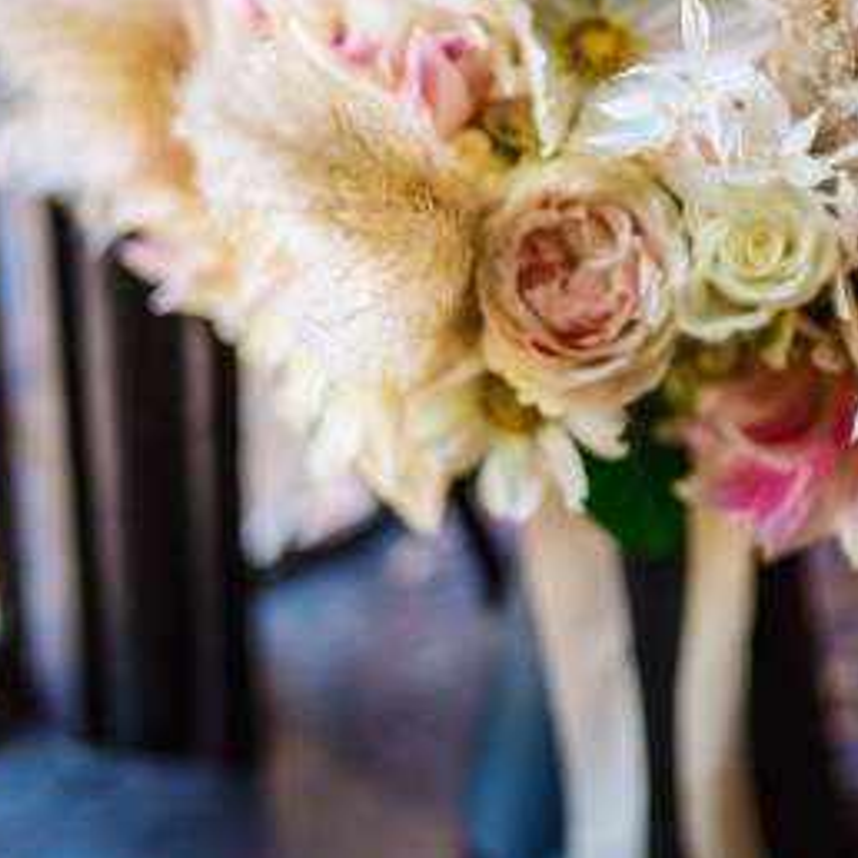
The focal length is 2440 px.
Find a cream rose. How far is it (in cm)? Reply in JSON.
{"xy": [580, 287], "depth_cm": 61.1}
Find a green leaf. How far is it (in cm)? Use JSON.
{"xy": [640, 487], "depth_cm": 67.1}
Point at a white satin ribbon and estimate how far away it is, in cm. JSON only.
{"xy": [746, 856], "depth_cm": 74.9}
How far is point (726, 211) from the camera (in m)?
0.607
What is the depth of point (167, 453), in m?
0.816
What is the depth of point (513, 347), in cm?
61.6
